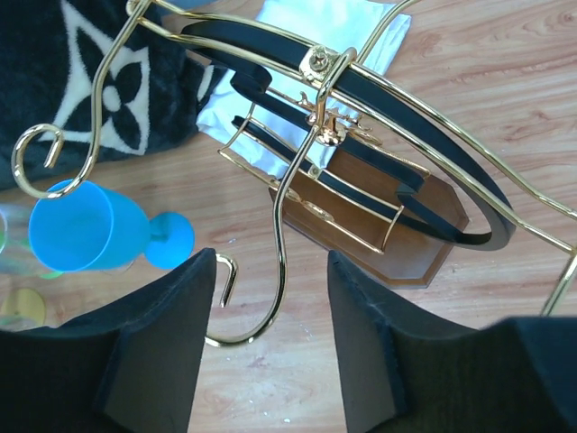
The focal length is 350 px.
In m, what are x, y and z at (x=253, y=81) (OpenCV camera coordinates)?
(-0.019, -0.080, 0.210)

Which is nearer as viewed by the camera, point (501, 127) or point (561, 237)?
point (561, 237)

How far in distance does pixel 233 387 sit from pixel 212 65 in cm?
40.2

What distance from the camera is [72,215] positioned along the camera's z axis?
0.34m

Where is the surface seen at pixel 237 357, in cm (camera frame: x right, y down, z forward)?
(-5.8, 17.2, 42.0)

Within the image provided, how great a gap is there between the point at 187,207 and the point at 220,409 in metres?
0.25

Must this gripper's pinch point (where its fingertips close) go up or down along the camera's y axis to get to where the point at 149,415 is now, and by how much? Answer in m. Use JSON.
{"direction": "down", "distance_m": 0.025}

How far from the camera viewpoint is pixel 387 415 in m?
0.07

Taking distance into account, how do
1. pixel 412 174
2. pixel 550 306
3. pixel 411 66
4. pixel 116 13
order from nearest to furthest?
pixel 550 306 → pixel 412 174 → pixel 116 13 → pixel 411 66

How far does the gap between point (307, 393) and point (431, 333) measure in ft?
1.24

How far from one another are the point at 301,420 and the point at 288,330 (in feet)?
0.33

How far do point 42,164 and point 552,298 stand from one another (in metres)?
0.46

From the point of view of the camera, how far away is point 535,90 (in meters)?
0.40

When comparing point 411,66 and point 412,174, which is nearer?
point 412,174

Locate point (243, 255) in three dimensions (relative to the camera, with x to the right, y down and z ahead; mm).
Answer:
(-52, 52, 438)

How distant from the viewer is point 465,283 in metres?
0.39

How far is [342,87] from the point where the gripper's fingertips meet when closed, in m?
0.08

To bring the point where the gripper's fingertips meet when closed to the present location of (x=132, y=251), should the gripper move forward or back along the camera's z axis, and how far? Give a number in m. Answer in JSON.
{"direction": "forward", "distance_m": 0.187}

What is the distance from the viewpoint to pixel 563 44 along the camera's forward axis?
0.41 meters

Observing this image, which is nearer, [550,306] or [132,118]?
[550,306]

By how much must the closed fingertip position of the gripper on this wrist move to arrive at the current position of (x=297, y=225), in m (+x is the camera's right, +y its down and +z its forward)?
(0.020, -0.007, 0.267)

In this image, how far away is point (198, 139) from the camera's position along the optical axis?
477 millimetres

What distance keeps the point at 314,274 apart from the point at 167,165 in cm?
24.8

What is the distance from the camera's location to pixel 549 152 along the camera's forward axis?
15.33 inches

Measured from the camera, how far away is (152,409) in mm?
78

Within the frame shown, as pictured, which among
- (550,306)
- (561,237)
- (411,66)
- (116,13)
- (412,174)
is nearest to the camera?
(550,306)

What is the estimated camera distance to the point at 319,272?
41.7 centimetres
